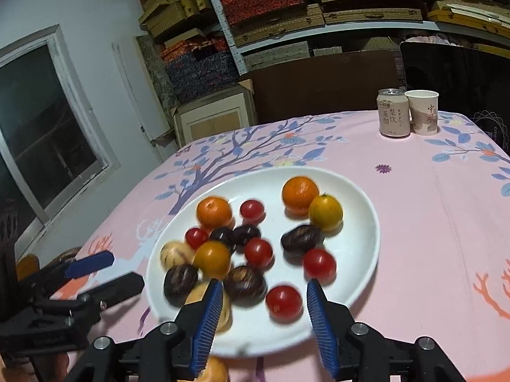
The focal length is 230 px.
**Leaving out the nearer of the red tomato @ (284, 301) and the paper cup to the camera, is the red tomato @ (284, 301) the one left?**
no

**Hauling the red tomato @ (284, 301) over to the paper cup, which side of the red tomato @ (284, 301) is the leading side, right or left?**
right

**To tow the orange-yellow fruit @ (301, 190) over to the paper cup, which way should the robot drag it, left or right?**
right

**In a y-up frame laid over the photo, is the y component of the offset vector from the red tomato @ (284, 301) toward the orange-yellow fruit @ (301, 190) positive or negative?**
positive

